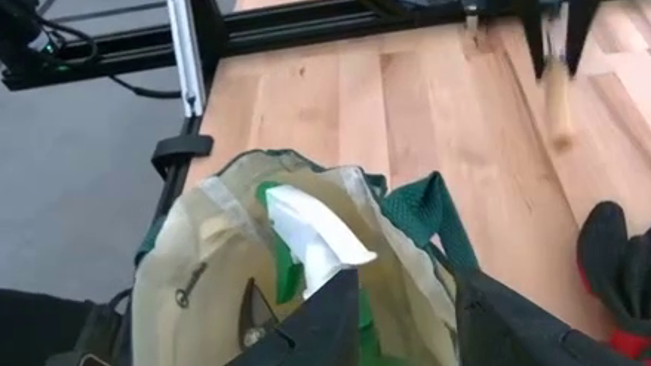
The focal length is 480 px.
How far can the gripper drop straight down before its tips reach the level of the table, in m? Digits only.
0.215
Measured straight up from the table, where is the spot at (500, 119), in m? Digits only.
0.000
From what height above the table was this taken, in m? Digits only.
0.312
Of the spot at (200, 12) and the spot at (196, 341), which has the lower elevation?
spot at (200, 12)
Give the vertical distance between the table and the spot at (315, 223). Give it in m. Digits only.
0.150
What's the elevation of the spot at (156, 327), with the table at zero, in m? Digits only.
0.125
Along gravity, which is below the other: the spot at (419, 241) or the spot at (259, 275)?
spot at (259, 275)
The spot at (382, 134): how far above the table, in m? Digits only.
0.000
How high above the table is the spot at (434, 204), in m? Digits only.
0.162
